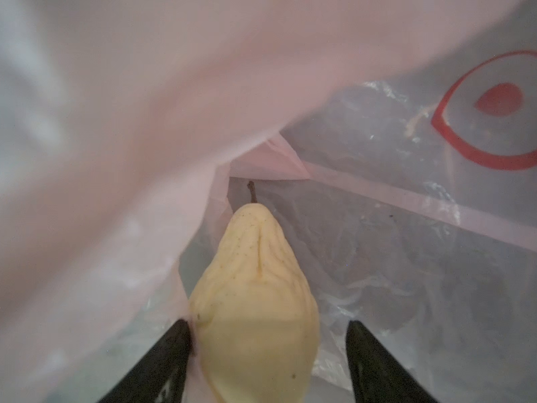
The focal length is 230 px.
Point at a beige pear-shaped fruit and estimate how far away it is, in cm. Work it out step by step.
Position in the image: (258, 271)
Opposite edges: (188, 301), (318, 308)
Size in pixels = sqrt((318 - 188)^2 + (308 - 301)^2) = 130 px
Actual size ≈ 5.3 cm
Depth = focal length * actual size / size in pixels = 230 * 5.3 / 130 = 9.4 cm
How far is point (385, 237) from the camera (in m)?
0.123
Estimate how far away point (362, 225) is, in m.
0.126
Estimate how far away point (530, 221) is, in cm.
10.5
